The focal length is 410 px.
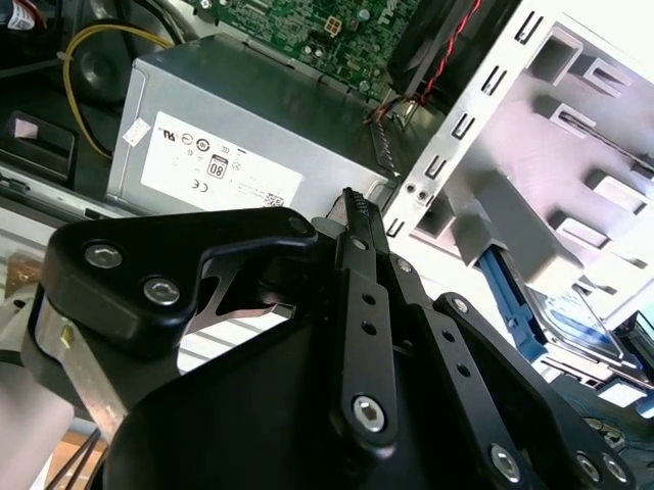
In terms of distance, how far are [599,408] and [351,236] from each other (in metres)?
2.171

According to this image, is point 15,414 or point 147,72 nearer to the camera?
point 147,72

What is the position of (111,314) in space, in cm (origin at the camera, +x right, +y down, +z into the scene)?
(-3.6, 1.2, 6.8)

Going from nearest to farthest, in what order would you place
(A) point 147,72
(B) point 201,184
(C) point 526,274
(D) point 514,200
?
1. (A) point 147,72
2. (B) point 201,184
3. (C) point 526,274
4. (D) point 514,200

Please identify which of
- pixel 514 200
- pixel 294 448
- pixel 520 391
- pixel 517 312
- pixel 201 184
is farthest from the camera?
pixel 514 200

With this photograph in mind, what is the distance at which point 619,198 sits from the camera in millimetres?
361

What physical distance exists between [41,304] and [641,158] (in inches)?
17.05

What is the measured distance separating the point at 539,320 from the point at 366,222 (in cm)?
20.7

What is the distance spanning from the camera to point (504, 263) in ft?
1.124

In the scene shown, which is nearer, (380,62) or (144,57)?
(144,57)

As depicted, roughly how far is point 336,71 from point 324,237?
23.2 centimetres

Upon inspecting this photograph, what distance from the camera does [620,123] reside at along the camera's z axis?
1.099ft

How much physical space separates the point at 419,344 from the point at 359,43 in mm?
271

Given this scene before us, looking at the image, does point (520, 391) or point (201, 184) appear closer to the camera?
point (520, 391)

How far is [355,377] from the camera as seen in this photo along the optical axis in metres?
0.068

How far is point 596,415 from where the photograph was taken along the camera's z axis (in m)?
1.803

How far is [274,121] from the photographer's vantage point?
7.81 inches

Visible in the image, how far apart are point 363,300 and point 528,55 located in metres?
0.135

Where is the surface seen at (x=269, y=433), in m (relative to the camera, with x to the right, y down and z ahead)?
(-0.009, 0.029, 0.061)

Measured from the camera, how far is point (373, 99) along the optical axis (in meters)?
0.325

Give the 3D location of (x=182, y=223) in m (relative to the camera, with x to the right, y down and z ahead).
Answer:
(-0.033, -0.005, 0.094)

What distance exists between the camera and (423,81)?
0.184 meters

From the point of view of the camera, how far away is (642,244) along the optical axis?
15.92 inches
